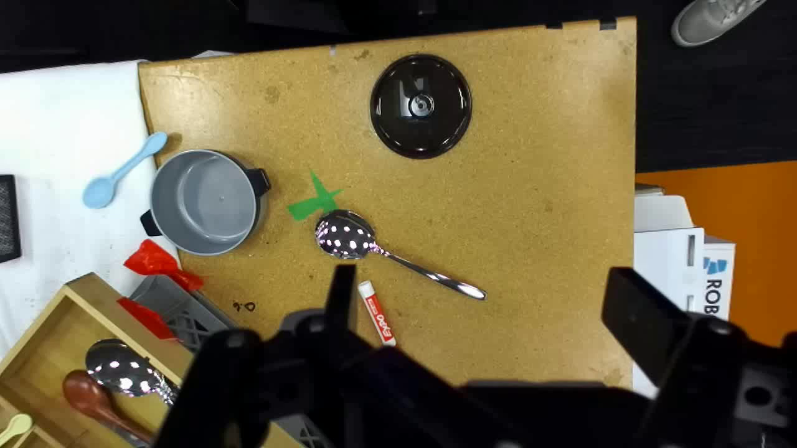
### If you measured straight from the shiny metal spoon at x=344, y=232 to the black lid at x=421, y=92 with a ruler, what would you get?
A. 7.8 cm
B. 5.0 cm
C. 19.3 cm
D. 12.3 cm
C. 19.3 cm

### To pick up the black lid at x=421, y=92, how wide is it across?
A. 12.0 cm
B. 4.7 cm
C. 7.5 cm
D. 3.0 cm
A. 12.0 cm

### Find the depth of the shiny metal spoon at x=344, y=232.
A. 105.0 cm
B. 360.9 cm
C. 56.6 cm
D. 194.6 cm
C. 56.6 cm

